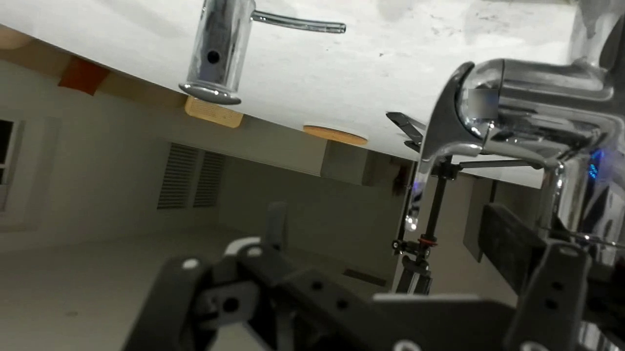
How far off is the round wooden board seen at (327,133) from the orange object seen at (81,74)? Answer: Approx. 187.2 inches
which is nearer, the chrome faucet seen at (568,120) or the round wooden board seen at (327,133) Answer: The chrome faucet
